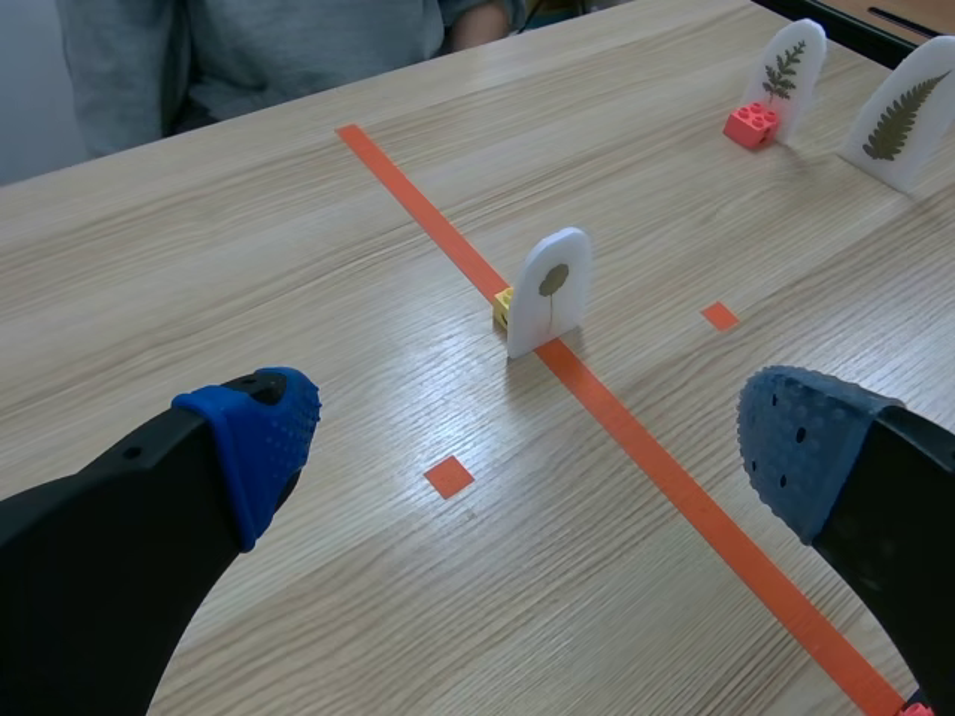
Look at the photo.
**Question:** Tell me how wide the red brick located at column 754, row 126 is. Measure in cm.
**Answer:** I'd say 4.2 cm.

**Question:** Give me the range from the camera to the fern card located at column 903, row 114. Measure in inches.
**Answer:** 17.1 in.

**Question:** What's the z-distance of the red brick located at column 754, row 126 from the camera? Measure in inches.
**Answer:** Close to 18.9 in.

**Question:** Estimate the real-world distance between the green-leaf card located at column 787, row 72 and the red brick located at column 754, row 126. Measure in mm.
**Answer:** Just about 44 mm.

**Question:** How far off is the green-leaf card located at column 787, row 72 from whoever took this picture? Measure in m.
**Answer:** It's 0.461 m away.

